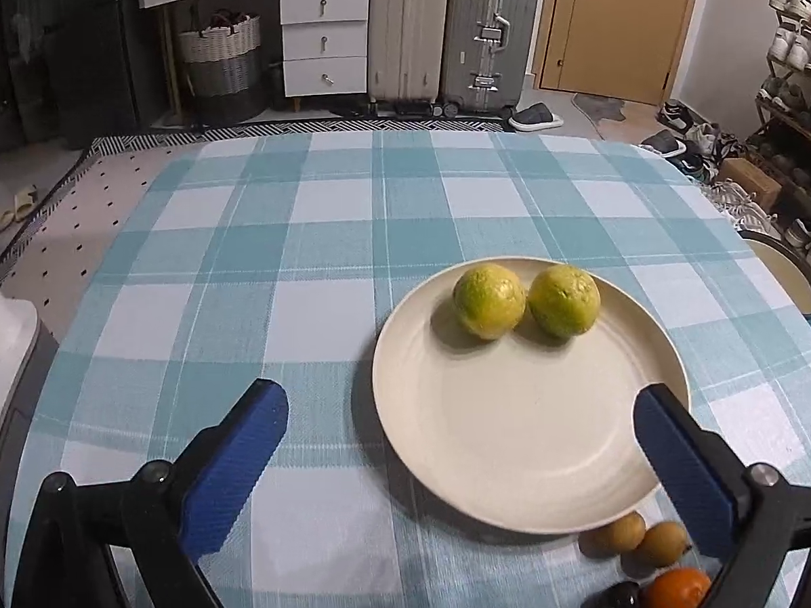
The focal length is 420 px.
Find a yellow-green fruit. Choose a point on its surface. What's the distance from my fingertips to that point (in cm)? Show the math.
Where the fingertips would meet: pixel (459, 371), depth: about 13.1 cm
Yellow-green fruit: pixel (488, 295), depth: about 24.9 cm
Forward = object depth - fingertip depth = 24.9 - 13.1 = 11.8 cm
Right of the fingertips: about 1.7 cm
Down from the fingertips: about -1.5 cm
Total distance = sqrt(forward^2 + right^2 + down^2) = sqrt(11.8^2 + 1.7^2 + (-1.5)^2) = 12.0 cm
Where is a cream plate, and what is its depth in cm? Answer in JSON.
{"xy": [518, 426], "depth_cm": 23.0}
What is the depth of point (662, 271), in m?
0.358
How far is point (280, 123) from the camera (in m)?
1.513
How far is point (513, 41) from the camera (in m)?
1.479
